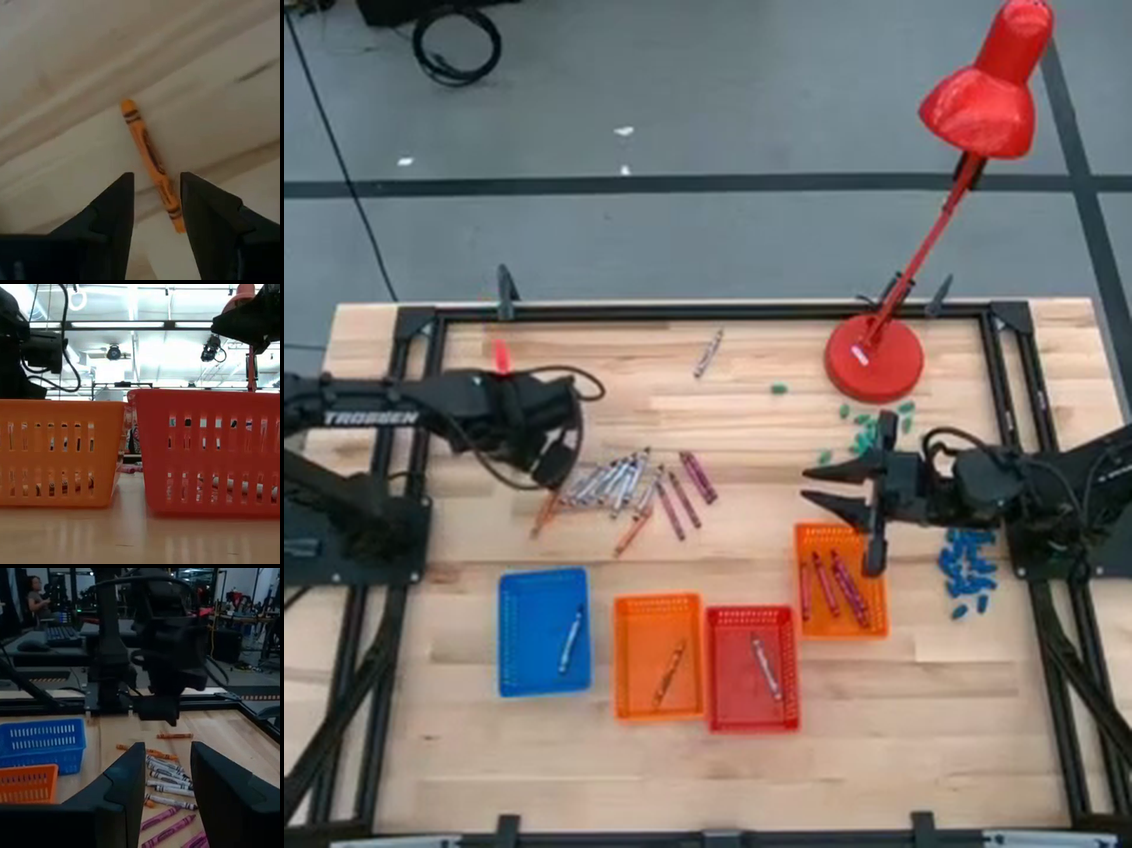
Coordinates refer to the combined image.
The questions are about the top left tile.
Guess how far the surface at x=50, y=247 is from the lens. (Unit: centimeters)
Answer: about 3.3 centimeters
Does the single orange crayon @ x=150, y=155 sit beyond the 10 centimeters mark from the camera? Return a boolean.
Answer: true
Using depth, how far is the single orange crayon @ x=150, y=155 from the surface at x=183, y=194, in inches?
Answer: about 2.1 inches
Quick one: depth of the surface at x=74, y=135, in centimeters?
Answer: about 16.3 centimeters
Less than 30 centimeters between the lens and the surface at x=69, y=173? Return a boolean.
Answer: true
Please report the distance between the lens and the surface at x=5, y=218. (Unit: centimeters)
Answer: about 18.0 centimeters
